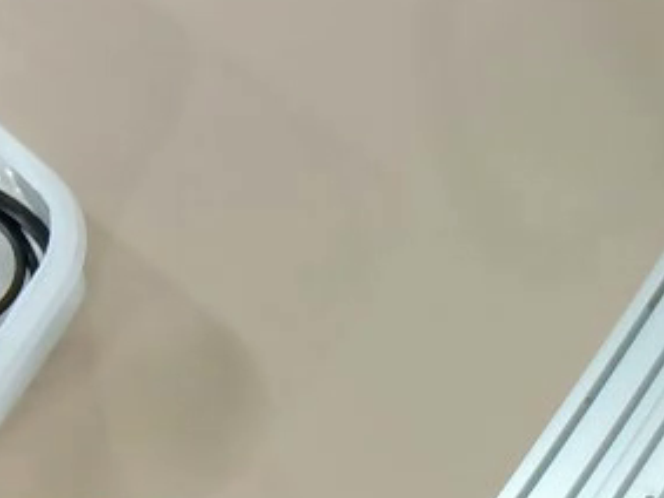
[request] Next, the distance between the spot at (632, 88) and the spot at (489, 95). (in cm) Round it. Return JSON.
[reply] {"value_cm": 9}
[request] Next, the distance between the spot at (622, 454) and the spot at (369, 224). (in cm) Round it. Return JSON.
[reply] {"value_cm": 28}
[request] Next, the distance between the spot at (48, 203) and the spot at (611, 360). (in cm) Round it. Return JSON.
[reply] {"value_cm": 42}
